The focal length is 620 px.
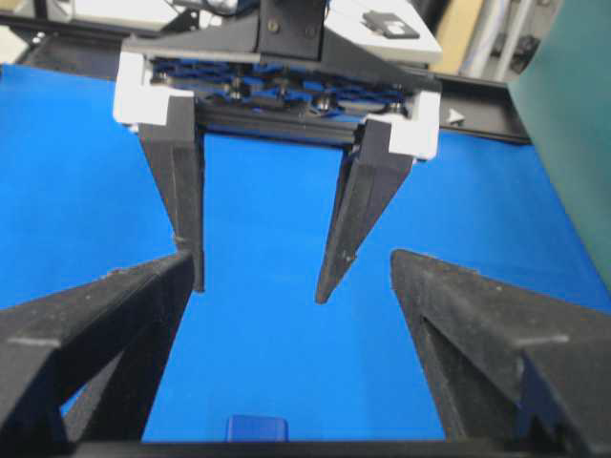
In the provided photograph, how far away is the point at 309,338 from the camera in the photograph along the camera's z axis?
50.1 centimetres

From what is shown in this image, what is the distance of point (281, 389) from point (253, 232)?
179 millimetres

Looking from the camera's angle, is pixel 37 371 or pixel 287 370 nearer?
pixel 37 371

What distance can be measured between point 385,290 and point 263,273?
0.111m

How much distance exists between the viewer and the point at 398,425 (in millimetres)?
452

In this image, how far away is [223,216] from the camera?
1.965ft

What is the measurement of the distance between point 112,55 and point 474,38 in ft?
7.167

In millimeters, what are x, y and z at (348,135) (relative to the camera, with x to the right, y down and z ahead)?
(19, -41, 245)

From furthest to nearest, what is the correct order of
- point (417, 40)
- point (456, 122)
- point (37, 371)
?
point (417, 40), point (456, 122), point (37, 371)

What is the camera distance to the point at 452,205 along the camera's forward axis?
67.7 centimetres

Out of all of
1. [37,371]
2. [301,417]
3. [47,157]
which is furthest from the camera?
[47,157]

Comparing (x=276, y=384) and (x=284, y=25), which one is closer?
(x=284, y=25)

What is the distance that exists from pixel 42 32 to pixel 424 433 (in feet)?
2.293

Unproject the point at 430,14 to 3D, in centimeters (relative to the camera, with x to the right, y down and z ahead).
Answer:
(55.1, -95.3, 264.3)

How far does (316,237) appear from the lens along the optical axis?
603mm

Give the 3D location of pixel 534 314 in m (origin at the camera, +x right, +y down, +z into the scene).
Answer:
(0.034, 0.011, 0.092)

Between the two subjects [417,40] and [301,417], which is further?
[417,40]

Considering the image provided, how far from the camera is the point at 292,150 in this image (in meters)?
0.711

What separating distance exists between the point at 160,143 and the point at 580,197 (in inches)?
23.32

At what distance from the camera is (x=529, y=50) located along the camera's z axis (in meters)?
2.586

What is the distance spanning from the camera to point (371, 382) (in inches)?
18.81

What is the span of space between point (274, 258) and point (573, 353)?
491 millimetres

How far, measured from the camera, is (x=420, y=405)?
468mm
